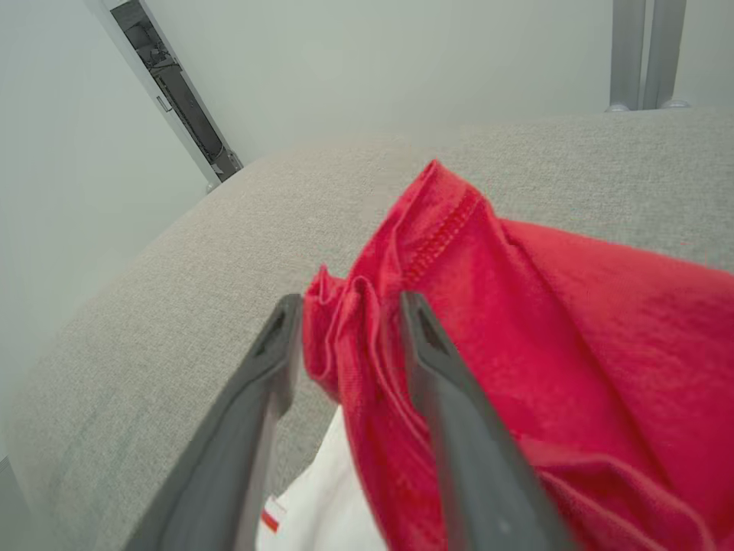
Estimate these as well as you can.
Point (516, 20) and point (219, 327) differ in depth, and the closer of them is point (219, 327).
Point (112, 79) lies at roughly 72.4 cm from the camera.
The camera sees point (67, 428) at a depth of 26.7 cm.
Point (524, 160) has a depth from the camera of 32.9 cm.
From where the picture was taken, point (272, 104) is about 92.7 cm away.
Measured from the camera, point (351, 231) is 32.2 cm away.
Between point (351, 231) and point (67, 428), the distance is 27.2 cm.
